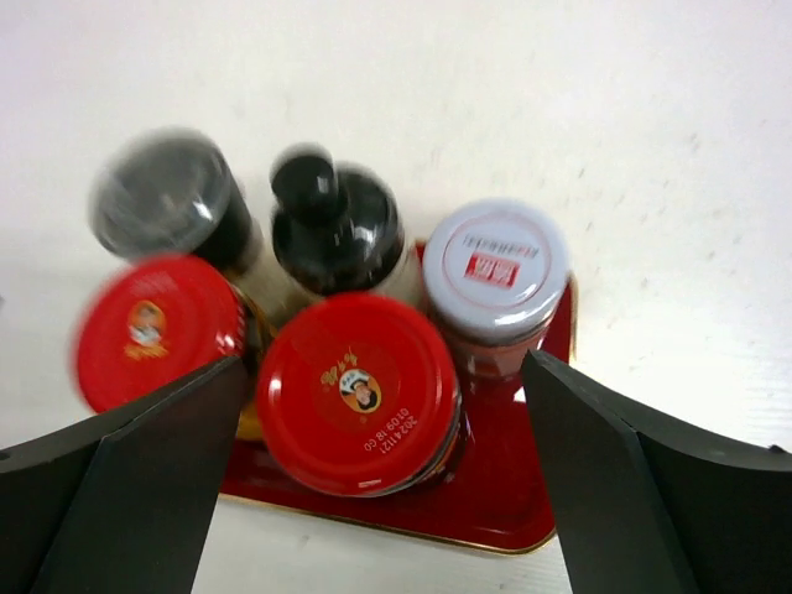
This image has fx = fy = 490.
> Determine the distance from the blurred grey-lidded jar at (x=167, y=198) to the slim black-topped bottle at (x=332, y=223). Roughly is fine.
Approximately 7 centimetres.
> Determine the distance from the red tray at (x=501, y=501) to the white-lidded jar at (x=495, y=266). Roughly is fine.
Approximately 14 centimetres.
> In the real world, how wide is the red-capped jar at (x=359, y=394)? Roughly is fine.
About 7 centimetres, judging by the image.
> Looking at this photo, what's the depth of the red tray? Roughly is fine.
The depth is 26 centimetres.
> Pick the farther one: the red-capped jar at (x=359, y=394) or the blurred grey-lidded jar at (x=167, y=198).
The blurred grey-lidded jar is the more distant one.
